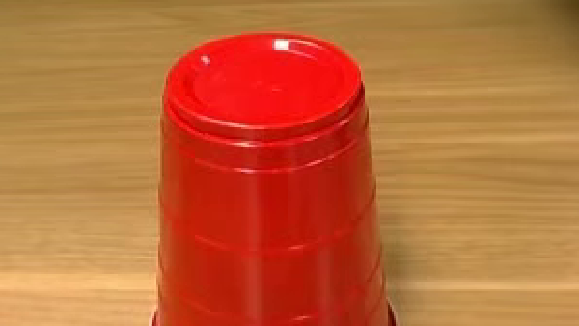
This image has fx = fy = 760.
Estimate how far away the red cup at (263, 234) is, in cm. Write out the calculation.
Real size ≈ 7.0 cm
Opposite edges: (161, 234), (377, 234)
Size in pixels = 377 - 161 = 216 px
Depth = focal length · real size / size in pixels = 760 · 7.0 / 216 = 24.6 cm
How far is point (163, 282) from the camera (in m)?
0.256
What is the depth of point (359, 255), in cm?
24.0
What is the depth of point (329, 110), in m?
0.217
